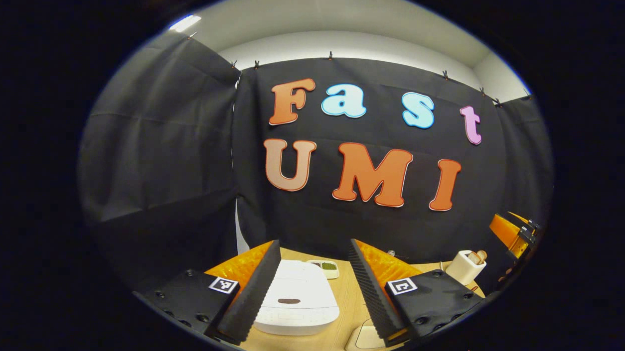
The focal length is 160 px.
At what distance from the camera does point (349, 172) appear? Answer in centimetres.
It's about 76.6 centimetres away.
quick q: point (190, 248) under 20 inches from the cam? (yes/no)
no
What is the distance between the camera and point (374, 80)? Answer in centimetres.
Around 69.6 centimetres.
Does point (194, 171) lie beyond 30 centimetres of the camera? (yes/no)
yes
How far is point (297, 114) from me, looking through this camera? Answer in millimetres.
Depth: 857 millimetres.
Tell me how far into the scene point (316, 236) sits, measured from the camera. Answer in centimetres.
Depth: 86.1 centimetres.
